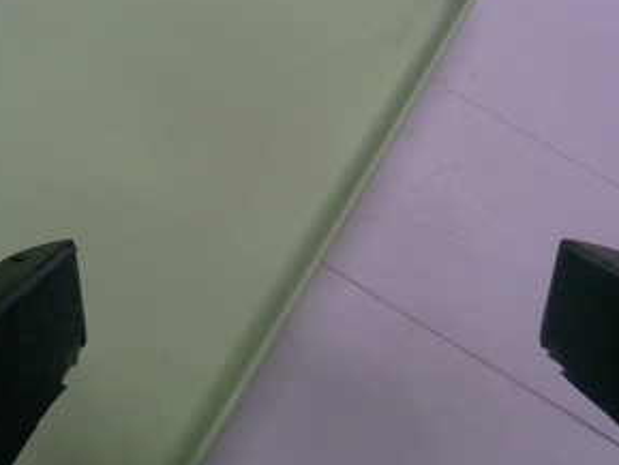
Camera-to-spot at (106,46) range? Report lengths in cm. Roughly is fine. Spell it out. Sixteen centimetres
Which one is more in the foreground, the tray seen at (133,131) or the desk seen at (542,140)? The tray
Could you work out the distance between the tray seen at (133,131) and the desk seen at (542,140)? Report lengths in cm. Roughly is fine. Spell it out. Fifteen centimetres
Tell me how far into the scene the spot at (163,142) sits, measured from the camera. Report lengths in cm. Roughly is fine. Spell it out. Fifteen centimetres
The spot at (240,352) vs the spot at (429,13), which is nearer the lens? The spot at (240,352)
